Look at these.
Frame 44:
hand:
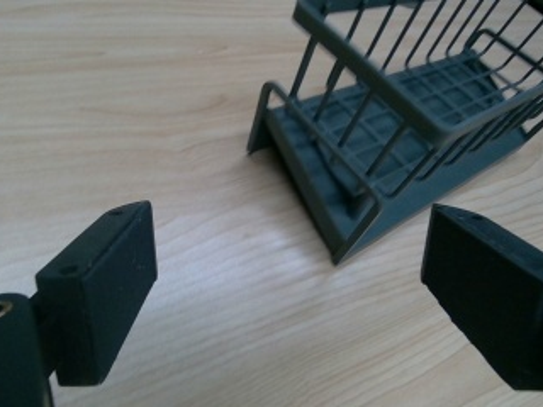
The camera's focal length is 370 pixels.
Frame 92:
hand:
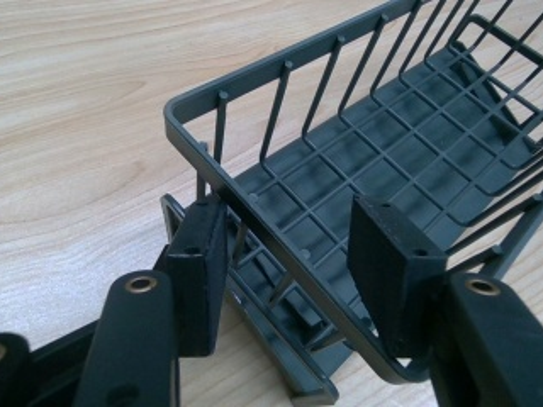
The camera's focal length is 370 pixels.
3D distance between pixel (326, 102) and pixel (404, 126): 68 mm
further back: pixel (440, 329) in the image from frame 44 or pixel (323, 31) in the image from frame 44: pixel (440, 329) in the image from frame 44
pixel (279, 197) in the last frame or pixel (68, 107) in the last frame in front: pixel (279, 197) in the last frame
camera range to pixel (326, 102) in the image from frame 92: 262 mm
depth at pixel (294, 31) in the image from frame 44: 354 mm
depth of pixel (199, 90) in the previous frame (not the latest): 269 mm
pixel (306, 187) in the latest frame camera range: 182 mm
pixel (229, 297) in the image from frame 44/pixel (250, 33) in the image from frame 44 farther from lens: pixel (250, 33) in the image from frame 44
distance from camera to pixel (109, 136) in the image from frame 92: 214 mm
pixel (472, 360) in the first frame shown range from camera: 204 mm
